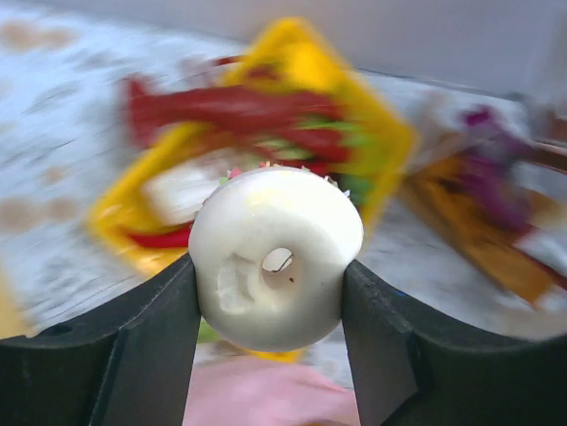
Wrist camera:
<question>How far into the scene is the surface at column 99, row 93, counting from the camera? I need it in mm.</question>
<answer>About 433mm.</answer>
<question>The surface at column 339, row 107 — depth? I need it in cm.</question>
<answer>50.6cm, roughly.</answer>
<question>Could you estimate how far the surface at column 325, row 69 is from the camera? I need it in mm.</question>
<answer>Roughly 516mm.</answer>
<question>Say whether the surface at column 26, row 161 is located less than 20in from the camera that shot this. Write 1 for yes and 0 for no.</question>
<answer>1</answer>
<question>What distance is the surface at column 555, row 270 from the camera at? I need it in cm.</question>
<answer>About 42.1cm.</answer>
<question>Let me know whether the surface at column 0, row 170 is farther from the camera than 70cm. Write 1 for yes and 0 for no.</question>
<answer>0</answer>
